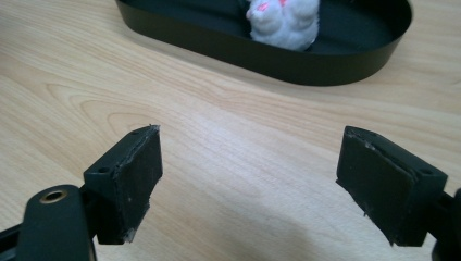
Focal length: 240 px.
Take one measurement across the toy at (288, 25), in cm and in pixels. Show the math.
Real size ~ 5.4 cm
Endpoints: (251, 25), (319, 25)
Size in pixels = 319 - 251 = 68 px
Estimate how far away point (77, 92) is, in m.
0.194
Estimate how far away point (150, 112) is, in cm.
17.7
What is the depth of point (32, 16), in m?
0.276
